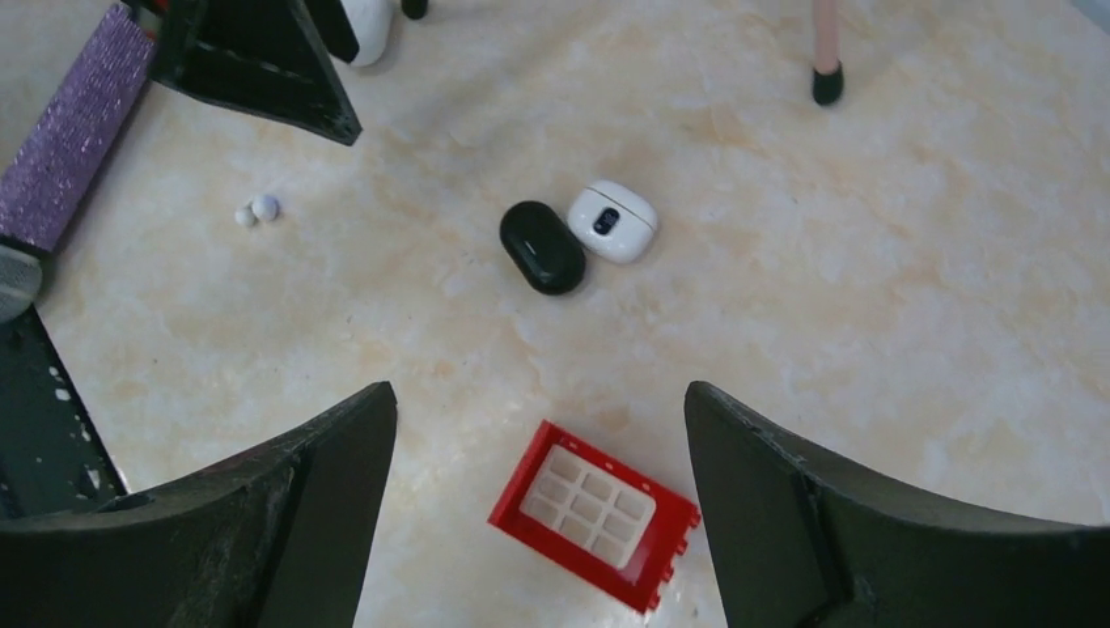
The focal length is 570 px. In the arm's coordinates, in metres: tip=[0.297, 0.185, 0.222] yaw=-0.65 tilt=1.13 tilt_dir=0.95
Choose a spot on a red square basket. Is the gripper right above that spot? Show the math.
Red square basket: pixel (590, 513)
Going straight down, the gripper lands at: (565, 437)
Offset right in the picture ≈ 0.013 m
Offset up in the picture ≈ -0.043 m
Picture right, in the arm's axes = (cos(yaw), sin(yaw)) = (cos(-0.65), sin(-0.65)) = (0.796, -0.605)
Picture up, in the arm's axes = (-sin(yaw), cos(yaw)) = (0.605, 0.796)
Move = offset right × picture right + offset up × picture up = 0.013 × (0.796, -0.605) + (-0.043) × (0.605, 0.796) = (-0.016, -0.042) m
Target = tip + move = (0.297, 0.185) + (-0.016, -0.042) = (0.281, 0.143) m
Length of the move = √((-0.016)² + (-0.042)²) = 0.045 m
Lined up (within 0.02 m)? 0.045 ≥ 0.02, so no
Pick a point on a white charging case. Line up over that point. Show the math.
White charging case: pixel (614, 219)
Going straight down, the gripper lands at: (565, 437)
Offset right in the picture ≈ 0.032 m
Offset up in the picture ≈ 0.132 m
Picture right, in the arm's axes = (cos(yaw), sin(yaw)) = (cos(-0.65), sin(-0.65)) = (0.796, -0.605)
Picture up, in the arm's axes = (-sin(yaw), cos(yaw)) = (0.605, 0.796)
Move = offset right × picture right + offset up × picture up = 0.032 × (0.796, -0.605) + 0.132 × (0.605, 0.796) = (0.105, 0.086) m
Target = tip + move = (0.297, 0.185) + (0.105, 0.086) = (0.402, 0.271) m
Length of the move = √(0.105² + 0.086²) = 0.136 m
Already lined up (within 0.02 m)? 0.136 ≥ 0.02, so no
